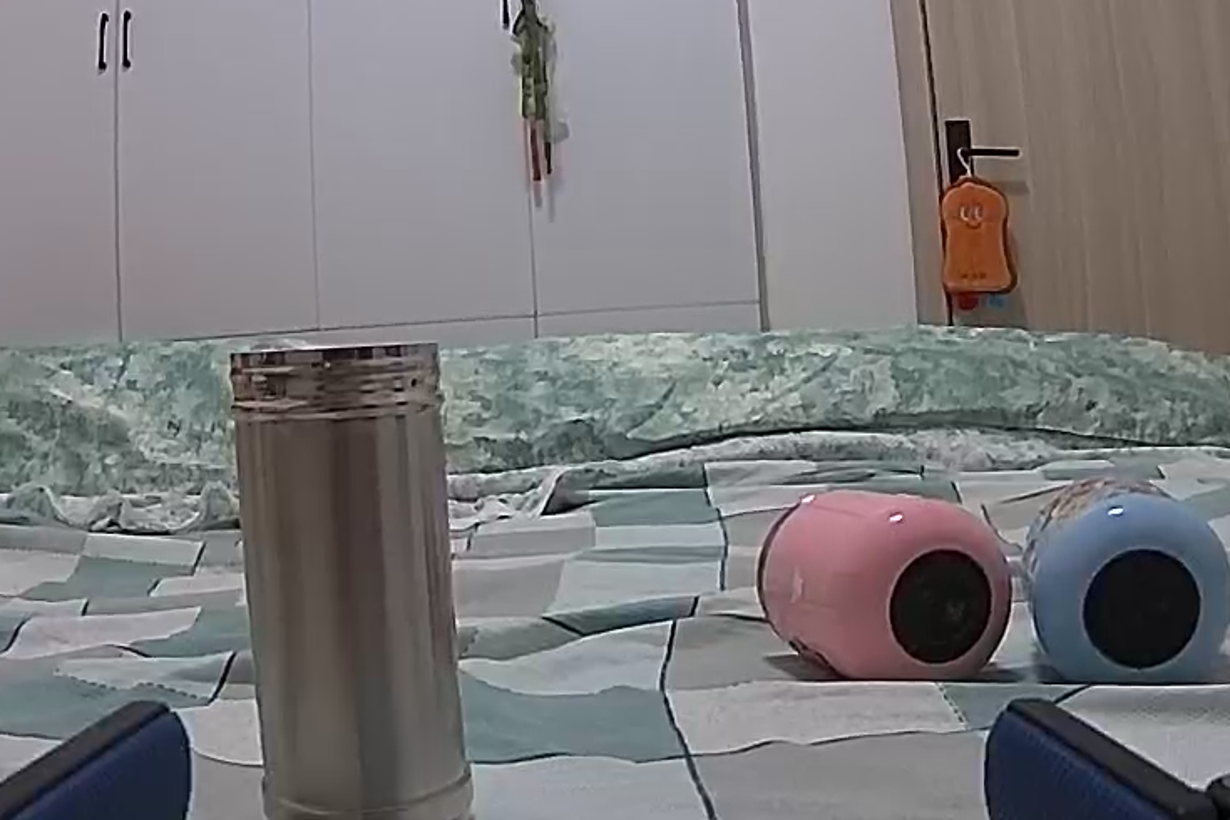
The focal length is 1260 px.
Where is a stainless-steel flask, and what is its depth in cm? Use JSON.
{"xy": [355, 601], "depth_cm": 33.9}
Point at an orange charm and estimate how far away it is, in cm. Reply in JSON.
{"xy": [978, 233], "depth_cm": 235.3}
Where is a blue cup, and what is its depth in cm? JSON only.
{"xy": [1133, 584], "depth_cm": 44.0}
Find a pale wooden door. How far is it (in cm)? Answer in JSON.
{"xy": [1083, 41], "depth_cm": 239.4}
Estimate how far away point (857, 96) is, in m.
2.413
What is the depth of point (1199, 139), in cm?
238.6
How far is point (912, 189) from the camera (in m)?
2.410
